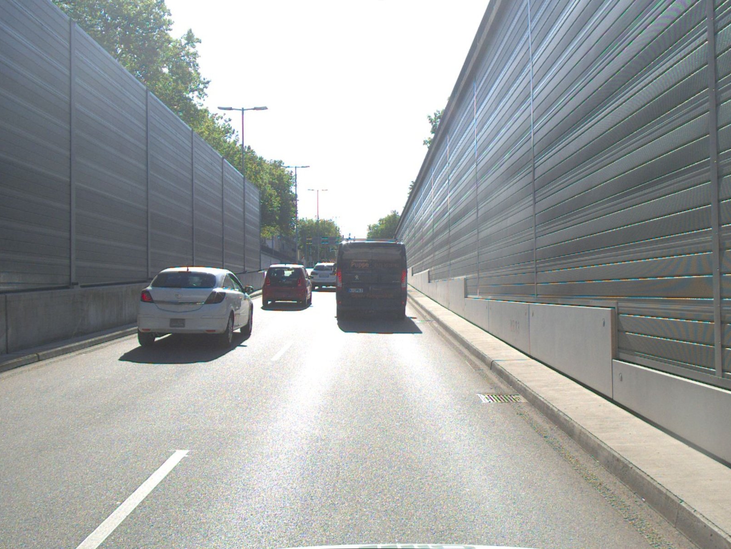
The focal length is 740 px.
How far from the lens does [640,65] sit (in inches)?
274

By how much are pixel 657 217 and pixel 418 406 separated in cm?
323

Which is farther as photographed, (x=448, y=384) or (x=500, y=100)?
(x=500, y=100)

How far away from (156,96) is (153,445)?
15.7 m

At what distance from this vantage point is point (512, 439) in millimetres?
6685

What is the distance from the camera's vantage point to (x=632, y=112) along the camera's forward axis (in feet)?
23.8

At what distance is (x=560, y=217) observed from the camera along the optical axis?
10066 mm

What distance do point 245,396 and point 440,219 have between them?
18.9m

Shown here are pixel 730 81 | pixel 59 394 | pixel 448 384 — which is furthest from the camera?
pixel 448 384

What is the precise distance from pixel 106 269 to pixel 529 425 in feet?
38.4

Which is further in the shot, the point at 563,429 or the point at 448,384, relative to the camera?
the point at 448,384

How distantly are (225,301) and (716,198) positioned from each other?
30.7ft

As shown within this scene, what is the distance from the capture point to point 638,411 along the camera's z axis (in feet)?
23.6

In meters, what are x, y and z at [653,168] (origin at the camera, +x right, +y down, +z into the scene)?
(2.63, -0.92, 6.69)

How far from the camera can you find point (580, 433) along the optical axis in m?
6.77

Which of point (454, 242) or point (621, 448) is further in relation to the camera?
point (454, 242)

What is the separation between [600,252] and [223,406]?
4.49 m

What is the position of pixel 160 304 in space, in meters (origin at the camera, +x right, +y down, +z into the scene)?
(-3.58, 0.49, 12.93)

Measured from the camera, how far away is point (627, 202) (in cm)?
740

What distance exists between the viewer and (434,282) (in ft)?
95.2

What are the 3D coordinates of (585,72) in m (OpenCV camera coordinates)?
(2.64, -2.30, 8.78)

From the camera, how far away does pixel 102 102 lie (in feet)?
52.9

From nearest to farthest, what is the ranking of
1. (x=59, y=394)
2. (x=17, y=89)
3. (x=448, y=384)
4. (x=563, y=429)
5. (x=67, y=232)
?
(x=563, y=429), (x=59, y=394), (x=448, y=384), (x=17, y=89), (x=67, y=232)
